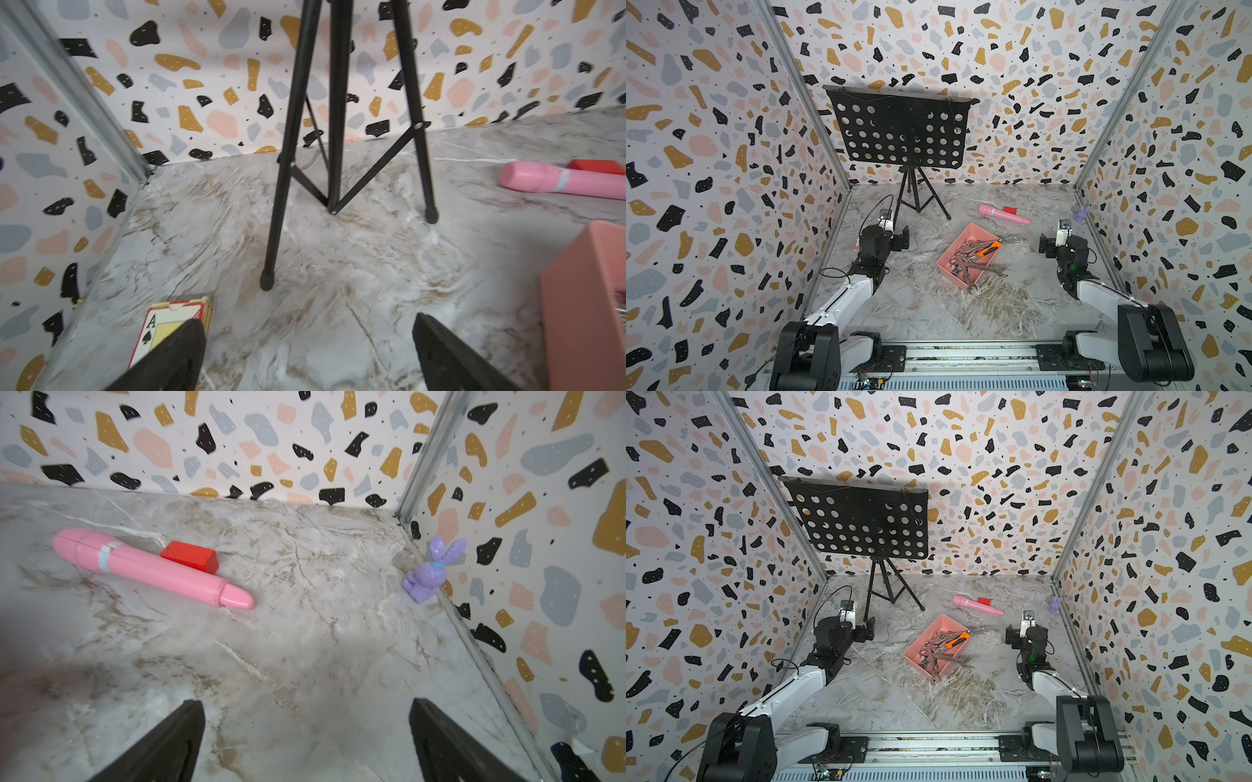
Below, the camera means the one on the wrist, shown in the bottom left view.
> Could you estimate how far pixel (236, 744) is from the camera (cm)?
18.1
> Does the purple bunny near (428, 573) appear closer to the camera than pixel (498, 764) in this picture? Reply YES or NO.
NO
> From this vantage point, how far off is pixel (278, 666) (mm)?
227
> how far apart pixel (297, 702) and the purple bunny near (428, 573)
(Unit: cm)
21.0
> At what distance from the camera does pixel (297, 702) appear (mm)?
207
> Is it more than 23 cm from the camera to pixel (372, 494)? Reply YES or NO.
YES
